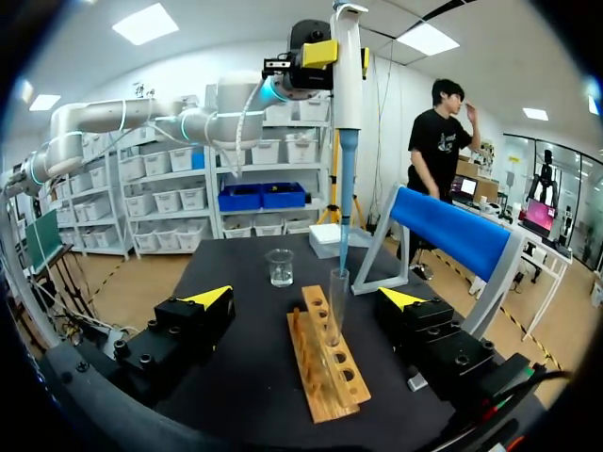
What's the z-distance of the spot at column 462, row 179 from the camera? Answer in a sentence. The camera depth at the spot at column 462, row 179 is 1.61 meters.
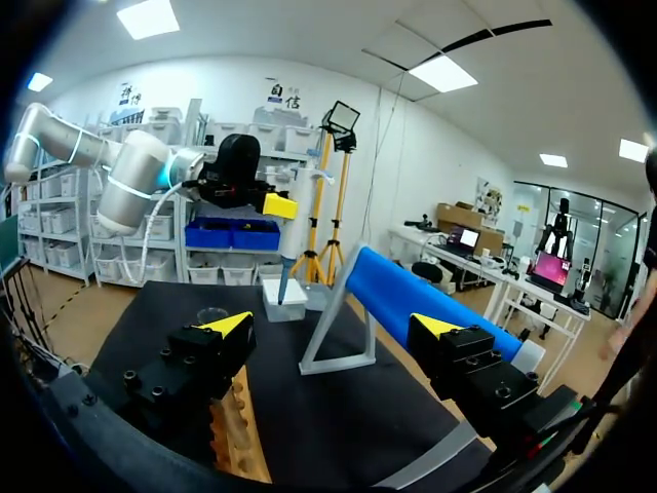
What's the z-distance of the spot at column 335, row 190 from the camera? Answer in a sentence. The camera depth at the spot at column 335, row 190 is 2.44 meters.
